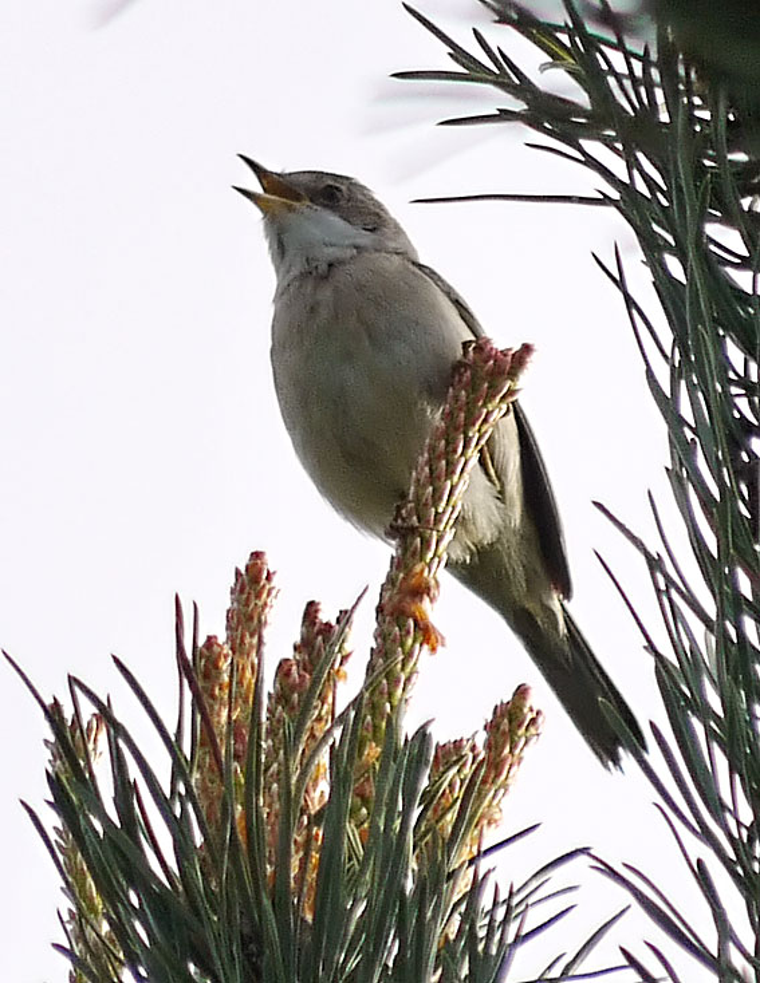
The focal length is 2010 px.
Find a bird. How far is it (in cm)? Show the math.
Pixel: (390, 406)
Opposite edges: (240, 154), (615, 765)
Span in pixels = √((615 − 240)² + (765 − 154)²) = 717 px
True span ≈ 13.5 cm
Distance from the camera = focal length × true span / span in pixels = 2010 × 13.5 / 717 = 37.8 cm
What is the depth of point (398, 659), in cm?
20.6
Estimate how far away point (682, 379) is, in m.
0.20
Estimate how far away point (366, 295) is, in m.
0.37
